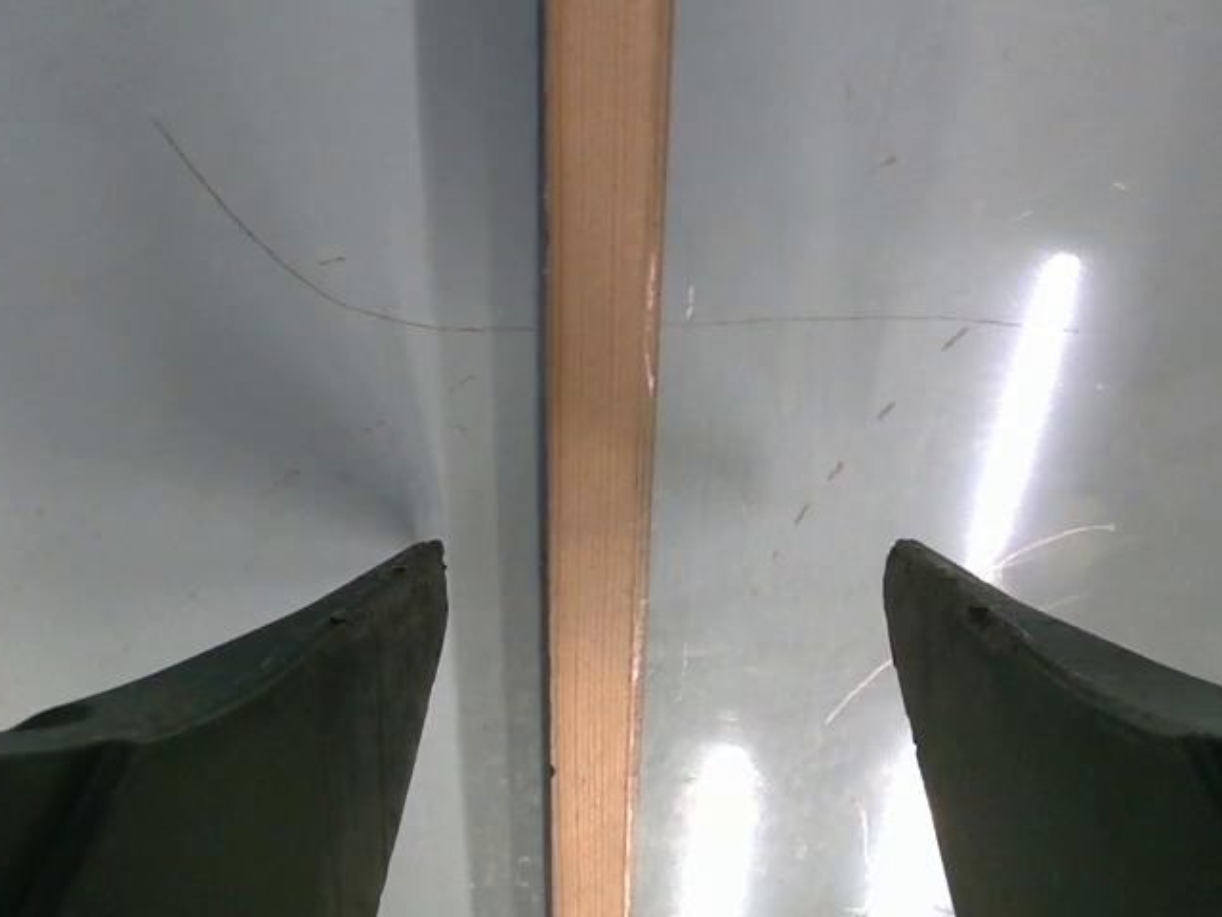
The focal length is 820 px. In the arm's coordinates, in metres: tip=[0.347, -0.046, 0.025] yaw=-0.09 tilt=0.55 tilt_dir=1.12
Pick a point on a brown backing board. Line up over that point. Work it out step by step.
Brown backing board: pixel (608, 52)
Spot straight below the gripper: (650, 534)
Gap right in the image: about -0.006 m
Gap up in the image: about 0.085 m
Image right, in the arm's axes = (cos(yaw), sin(yaw)) = (cos(-0.09), sin(-0.09)) = (0.996, -0.090)
Image up, in the arm's axes = (-sin(yaw), cos(yaw)) = (0.090, 0.996)
Move = gap right * image right + gap up * image up = -0.006 * (0.996, -0.090) + 0.085 * (0.090, 0.996) = (0.002, 0.085) m
Target = tip + move = (0.347, -0.046) + (0.002, 0.085) = (0.349, 0.039) m
Distance to move = sqrt(0.002^2 + 0.085^2) = 0.085 m
Lined up to begin with (within 0.02 m)? 0.085 >= 0.02, so no
